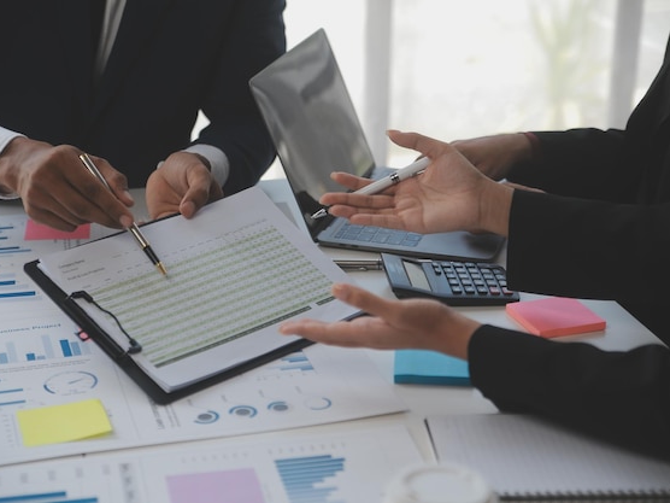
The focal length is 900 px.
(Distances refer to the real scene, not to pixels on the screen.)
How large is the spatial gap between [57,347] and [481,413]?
0.54 meters

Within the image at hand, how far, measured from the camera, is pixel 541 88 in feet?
10.5

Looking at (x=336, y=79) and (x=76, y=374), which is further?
(x=336, y=79)

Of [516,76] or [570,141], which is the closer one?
[570,141]

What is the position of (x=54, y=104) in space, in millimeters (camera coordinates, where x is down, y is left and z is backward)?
(-282, 538, -1716)

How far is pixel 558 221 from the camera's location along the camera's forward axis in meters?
1.19

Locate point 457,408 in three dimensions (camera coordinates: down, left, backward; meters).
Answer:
(0.18, -0.14, -1.03)

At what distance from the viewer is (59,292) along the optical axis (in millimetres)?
1203

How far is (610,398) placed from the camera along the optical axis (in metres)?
0.93

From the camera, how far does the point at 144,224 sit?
1312 mm

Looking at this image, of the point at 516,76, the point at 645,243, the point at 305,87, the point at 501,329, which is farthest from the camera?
the point at 516,76

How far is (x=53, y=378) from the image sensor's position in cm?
106

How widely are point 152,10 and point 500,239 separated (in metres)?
0.77

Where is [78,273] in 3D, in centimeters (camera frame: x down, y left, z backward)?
(3, 35, -121)

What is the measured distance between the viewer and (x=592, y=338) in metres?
1.19

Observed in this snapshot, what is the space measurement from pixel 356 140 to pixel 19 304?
0.73 m

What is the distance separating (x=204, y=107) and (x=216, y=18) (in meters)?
0.20

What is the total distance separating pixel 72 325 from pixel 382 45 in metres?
2.04

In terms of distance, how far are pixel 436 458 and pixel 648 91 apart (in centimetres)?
89

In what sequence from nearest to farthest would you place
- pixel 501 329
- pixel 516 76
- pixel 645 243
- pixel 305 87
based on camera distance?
1. pixel 501 329
2. pixel 645 243
3. pixel 305 87
4. pixel 516 76

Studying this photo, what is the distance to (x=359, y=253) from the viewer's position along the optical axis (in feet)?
4.74

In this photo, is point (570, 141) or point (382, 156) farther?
point (382, 156)

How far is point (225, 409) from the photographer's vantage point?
1.01 meters
